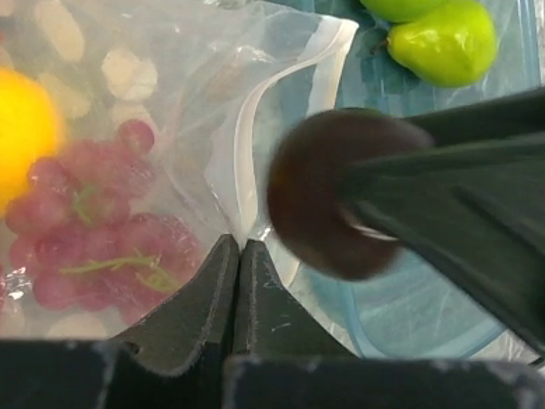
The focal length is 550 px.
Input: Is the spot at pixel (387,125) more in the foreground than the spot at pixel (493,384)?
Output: No.
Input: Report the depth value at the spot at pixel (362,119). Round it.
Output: Around 19 cm.
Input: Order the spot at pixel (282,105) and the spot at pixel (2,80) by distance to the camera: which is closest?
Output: The spot at pixel (2,80), by the look of it.
